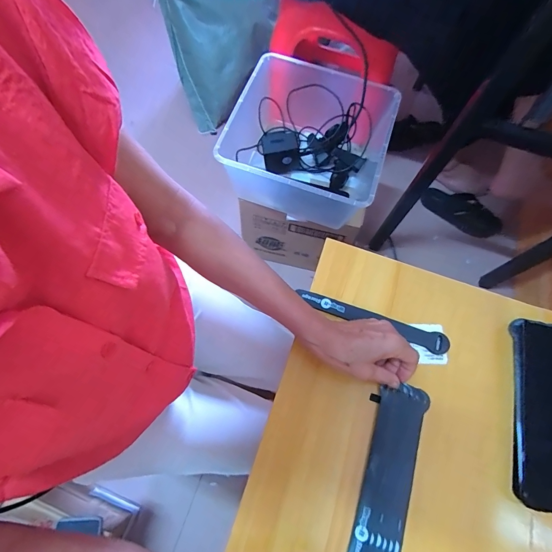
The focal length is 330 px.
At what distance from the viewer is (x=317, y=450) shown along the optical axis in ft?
1.258

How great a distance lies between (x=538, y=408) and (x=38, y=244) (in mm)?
514

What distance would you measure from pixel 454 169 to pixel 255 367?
0.988 meters

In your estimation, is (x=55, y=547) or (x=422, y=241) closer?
(x=55, y=547)

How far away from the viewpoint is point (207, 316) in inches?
19.85

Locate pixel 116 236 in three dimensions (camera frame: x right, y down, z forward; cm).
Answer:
(-11.3, -2.8, 23.3)

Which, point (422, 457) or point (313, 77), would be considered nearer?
point (422, 457)

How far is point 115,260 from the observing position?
0.233 meters

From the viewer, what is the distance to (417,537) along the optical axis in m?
0.339

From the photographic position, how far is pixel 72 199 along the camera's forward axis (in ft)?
0.663

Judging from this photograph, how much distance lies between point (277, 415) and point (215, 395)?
125 mm

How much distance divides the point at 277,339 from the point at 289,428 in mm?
135

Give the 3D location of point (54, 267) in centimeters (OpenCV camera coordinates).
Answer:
(-13.2, -0.5, 19.6)

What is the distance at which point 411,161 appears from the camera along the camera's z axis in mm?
1138

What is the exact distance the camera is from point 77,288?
8.38 inches

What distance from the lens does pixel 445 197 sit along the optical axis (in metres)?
1.090

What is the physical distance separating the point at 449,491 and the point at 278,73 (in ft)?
2.575

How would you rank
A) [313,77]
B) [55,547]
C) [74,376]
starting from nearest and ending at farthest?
[74,376] → [55,547] → [313,77]

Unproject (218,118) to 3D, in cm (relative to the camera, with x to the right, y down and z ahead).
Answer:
(-20.1, -55.4, 115.4)

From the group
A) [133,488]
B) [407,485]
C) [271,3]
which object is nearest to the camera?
[407,485]

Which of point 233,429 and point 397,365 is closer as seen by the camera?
point 397,365

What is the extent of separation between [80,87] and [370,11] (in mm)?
710

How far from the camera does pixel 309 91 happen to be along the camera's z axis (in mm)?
709
